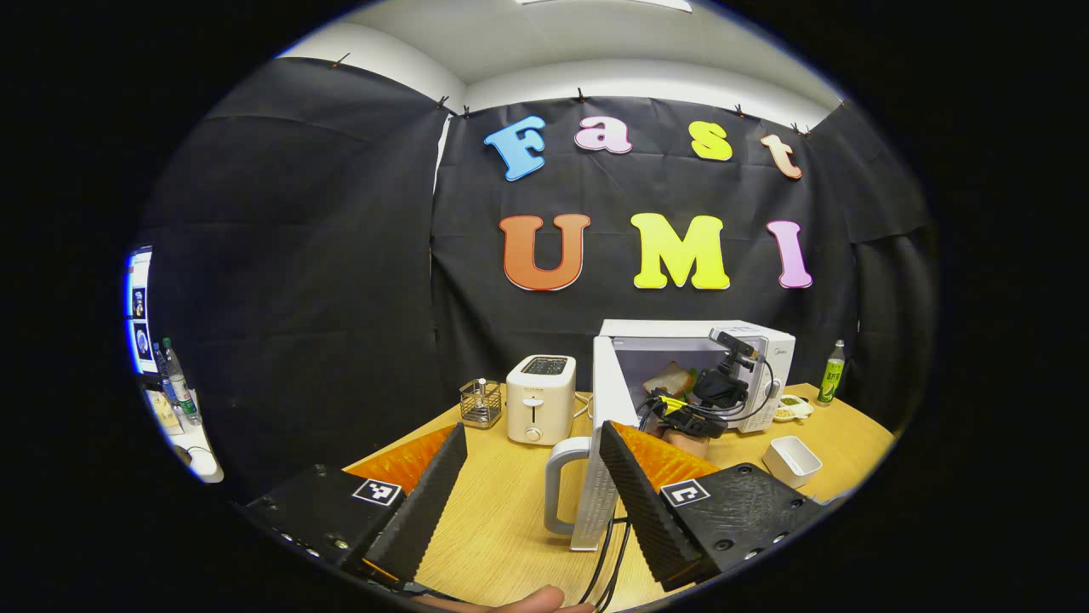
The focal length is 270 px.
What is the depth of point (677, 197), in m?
0.785
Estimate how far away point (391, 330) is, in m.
0.762
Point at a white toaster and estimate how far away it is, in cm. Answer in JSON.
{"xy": [542, 375], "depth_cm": 48.1}
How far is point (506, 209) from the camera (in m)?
0.899
